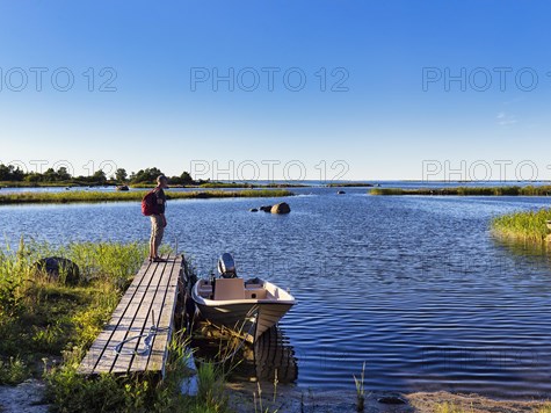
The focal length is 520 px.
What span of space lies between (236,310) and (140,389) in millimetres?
4902

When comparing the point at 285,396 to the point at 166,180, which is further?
the point at 166,180

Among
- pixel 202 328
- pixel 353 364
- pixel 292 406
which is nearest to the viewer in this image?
pixel 292 406

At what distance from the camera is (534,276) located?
1958 cm

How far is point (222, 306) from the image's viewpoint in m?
11.9

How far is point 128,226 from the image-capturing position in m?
40.1

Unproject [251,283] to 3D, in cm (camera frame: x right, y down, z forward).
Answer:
(-68, 217, 1482)

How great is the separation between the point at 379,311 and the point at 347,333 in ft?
7.91

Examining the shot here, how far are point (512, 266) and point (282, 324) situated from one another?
508 inches

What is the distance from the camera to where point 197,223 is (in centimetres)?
4402

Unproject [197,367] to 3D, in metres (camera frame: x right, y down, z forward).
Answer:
(-1.60, 3.32, 10.93)

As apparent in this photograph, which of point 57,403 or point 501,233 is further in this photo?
point 501,233

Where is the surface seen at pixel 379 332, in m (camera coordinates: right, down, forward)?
(2.57, 3.10, 12.81)

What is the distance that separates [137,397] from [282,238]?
26.9 meters

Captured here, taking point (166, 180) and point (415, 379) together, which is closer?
point (415, 379)

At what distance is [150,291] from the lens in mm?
12738

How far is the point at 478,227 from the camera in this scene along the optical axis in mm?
38607

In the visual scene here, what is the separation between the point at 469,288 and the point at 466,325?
4.98 metres

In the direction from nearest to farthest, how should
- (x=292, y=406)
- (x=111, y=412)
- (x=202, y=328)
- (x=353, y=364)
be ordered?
1. (x=111, y=412)
2. (x=292, y=406)
3. (x=353, y=364)
4. (x=202, y=328)

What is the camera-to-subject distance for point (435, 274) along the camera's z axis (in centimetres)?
2069

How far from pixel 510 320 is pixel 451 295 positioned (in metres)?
3.34

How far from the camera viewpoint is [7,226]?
1568 inches

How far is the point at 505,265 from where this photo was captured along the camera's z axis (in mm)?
22403
